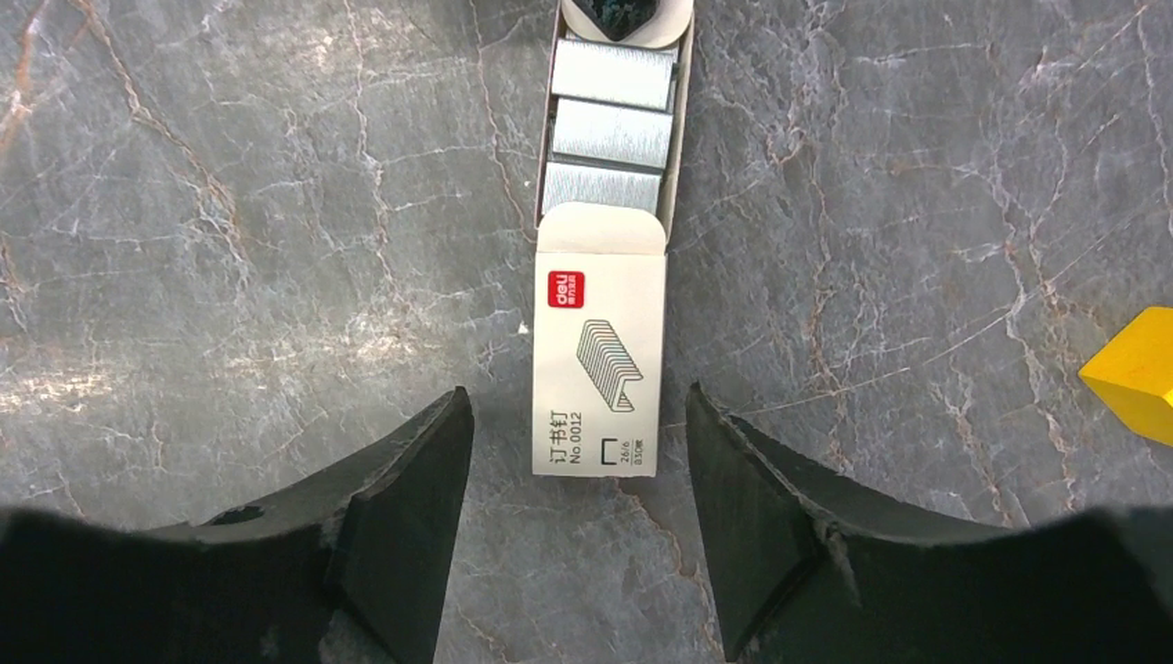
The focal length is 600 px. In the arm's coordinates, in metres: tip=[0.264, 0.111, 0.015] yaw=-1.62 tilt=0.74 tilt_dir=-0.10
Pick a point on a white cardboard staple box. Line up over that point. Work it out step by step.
White cardboard staple box: at (601, 269)
Going straight down, the gripper lands at: (577, 401)
Offset right in the image ≈ 0.005 m
Offset up in the image ≈ 0.032 m
Image right, in the arm's axes = (cos(yaw), sin(yaw)) = (cos(-1.62), sin(-1.62)) = (-0.049, -0.999)
Image up, in the arm's axes = (-sin(yaw), cos(yaw)) = (0.999, -0.049)
Move = offset right × image right + offset up × image up = 0.005 × (-0.049, -0.999) + 0.032 × (0.999, -0.049) = (0.032, -0.007) m
Goal = tip + move = (0.264, 0.111) + (0.032, -0.007) = (0.296, 0.104) m
Length of the move = √(0.032² + (-0.007)²) = 0.033 m
Already lined up (within 0.02 m)? 0.033 ≥ 0.02, so no
